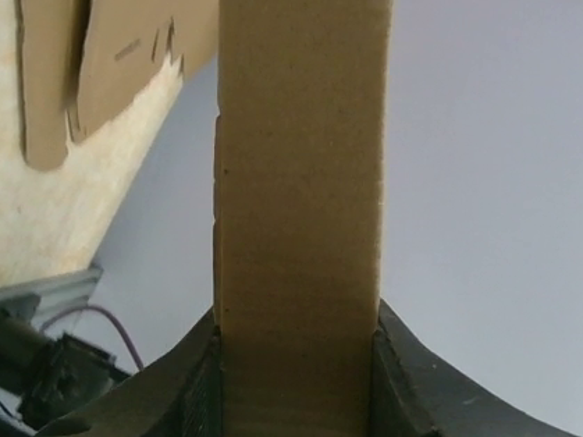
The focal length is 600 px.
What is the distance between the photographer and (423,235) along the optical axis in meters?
0.865

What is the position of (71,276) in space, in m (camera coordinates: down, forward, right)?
(0.073, 0.754, -0.275)

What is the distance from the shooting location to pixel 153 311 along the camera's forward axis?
2.879 feet

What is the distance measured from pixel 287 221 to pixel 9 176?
0.435 m

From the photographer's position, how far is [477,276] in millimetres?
863

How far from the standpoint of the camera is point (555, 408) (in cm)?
85.9

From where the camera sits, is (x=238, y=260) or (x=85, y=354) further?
(x=85, y=354)

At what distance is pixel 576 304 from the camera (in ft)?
2.811

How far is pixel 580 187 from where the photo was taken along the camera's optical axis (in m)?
0.855

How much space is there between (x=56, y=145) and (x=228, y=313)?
0.462 meters

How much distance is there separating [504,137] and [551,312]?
10.32 inches

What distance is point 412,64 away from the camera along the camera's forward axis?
868 mm

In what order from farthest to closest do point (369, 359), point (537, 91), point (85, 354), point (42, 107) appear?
point (537, 91) → point (85, 354) → point (42, 107) → point (369, 359)

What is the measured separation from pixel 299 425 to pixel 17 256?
20.77 inches

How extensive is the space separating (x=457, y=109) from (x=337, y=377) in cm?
80.4

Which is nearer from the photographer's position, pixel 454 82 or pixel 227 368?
pixel 227 368

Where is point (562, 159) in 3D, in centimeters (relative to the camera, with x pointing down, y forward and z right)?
(-8.5, 85.7, 39.0)

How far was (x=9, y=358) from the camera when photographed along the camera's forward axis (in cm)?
54.0

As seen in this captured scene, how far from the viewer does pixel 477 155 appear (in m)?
0.863

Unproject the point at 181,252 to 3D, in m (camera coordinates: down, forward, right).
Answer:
(0.050, 0.875, -0.159)

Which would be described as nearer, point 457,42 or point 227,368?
point 227,368

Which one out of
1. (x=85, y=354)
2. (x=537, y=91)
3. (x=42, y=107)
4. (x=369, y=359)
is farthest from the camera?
(x=537, y=91)

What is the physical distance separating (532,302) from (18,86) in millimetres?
724
